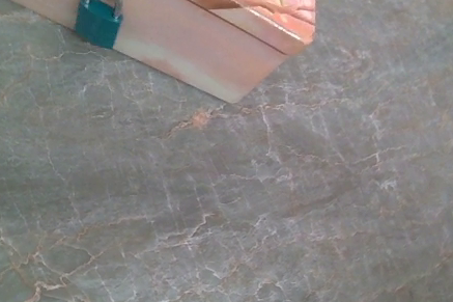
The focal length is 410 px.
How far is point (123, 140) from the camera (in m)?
0.255
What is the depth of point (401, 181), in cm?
41.1
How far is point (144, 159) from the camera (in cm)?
25.9
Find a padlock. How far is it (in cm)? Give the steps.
Location: (98, 20)
Endpoints: (78, 9), (123, 18)
Apparent size = sqrt((123 - 78)^2 + (18 - 9)^2) = 46 px
True size ≈ 2.5 cm
Distance from the camera = focal length * true size / apparent size = 410 * 2.5 / 46 = 22.3 cm
